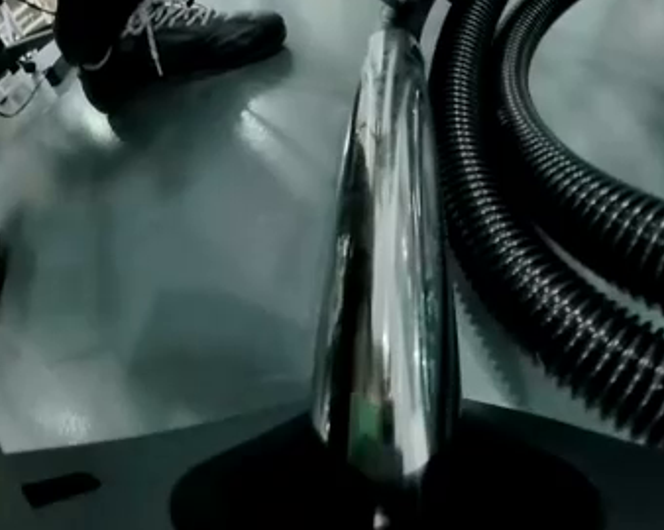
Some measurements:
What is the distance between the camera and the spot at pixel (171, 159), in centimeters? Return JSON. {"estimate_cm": 26.8}
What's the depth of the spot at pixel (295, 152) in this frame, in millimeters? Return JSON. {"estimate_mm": 232}
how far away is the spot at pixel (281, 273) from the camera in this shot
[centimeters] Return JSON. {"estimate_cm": 18.6}
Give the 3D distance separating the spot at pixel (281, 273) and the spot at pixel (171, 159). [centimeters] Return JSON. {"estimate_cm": 18.1}
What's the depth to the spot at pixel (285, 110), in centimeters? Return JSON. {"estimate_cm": 25.8}
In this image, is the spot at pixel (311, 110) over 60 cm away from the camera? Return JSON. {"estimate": false}
